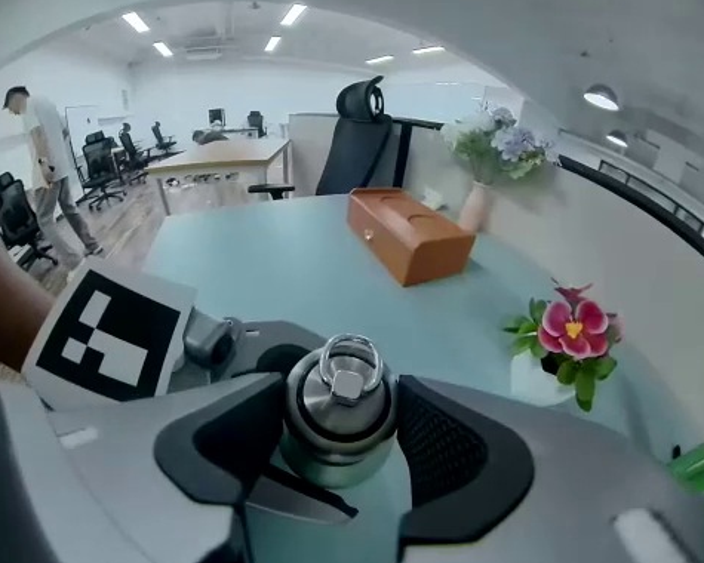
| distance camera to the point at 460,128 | 422 mm |
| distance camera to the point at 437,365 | 256 mm |
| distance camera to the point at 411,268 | 341 mm |
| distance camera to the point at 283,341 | 154 mm |
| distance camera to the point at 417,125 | 675 mm |
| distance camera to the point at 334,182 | 891 mm |
